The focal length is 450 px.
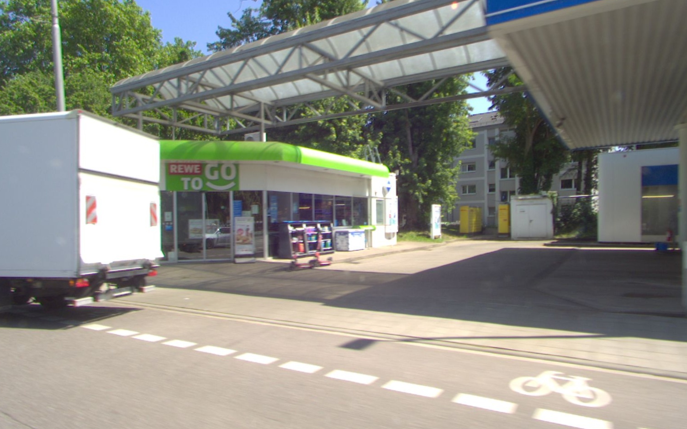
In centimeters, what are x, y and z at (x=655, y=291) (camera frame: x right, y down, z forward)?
(620, 149, 905)

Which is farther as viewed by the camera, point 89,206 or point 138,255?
point 138,255

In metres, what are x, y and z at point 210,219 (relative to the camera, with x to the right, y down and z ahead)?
(-4.68, 0.18, 15.60)

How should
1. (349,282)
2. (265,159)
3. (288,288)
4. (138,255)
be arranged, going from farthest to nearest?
(265,159) > (349,282) > (288,288) > (138,255)

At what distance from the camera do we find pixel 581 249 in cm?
2201

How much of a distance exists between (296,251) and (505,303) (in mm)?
9901

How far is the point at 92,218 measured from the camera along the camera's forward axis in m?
7.14

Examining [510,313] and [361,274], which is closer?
[510,313]

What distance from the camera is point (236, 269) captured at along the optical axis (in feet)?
45.3

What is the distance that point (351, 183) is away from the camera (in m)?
21.1

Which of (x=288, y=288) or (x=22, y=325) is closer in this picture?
(x=22, y=325)

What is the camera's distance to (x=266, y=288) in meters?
10.3

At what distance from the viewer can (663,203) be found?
21901 mm

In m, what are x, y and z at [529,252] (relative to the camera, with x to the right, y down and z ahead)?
(8.40, 1.67, 20.52)

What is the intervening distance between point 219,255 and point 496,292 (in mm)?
9836

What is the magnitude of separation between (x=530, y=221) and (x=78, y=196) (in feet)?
89.7

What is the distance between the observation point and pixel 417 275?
12.4 meters

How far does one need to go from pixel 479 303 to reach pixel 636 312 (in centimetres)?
243

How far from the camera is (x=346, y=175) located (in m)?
20.7

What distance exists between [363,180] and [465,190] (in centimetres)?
3965

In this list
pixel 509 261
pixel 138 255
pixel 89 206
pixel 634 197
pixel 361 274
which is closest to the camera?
pixel 89 206

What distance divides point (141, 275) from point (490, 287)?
7.36 metres

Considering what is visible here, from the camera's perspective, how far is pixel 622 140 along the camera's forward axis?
20123 mm
